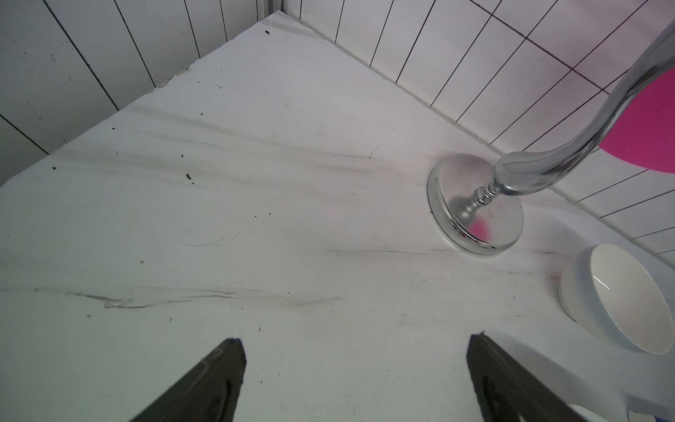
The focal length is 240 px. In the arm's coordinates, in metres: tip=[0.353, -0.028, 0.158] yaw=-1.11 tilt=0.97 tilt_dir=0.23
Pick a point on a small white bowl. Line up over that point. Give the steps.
Small white bowl: pixel (610, 296)
Where the gripper would land: (296, 340)
Gap right in the image ≈ 0.421 m
Gap up in the image ≈ 0.048 m
Image right, in the arm's axes = (cos(yaw), sin(yaw)) = (cos(-1.11), sin(-1.11)) = (0.445, -0.896)
Image up, in the arm's axes = (-sin(yaw), cos(yaw)) = (0.896, 0.445)
Move = gap right × image right + gap up × image up = 0.421 × (0.445, -0.896) + 0.048 × (0.896, 0.445) = (0.230, -0.356) m
New position = tip + move = (0.353, -0.028) + (0.230, -0.356) = (0.583, -0.384) m
Distance to move = √(0.230² + (-0.356)²) = 0.424 m
Lined up to begin with (within 0.02 m)? 0.424 ≥ 0.02, so no
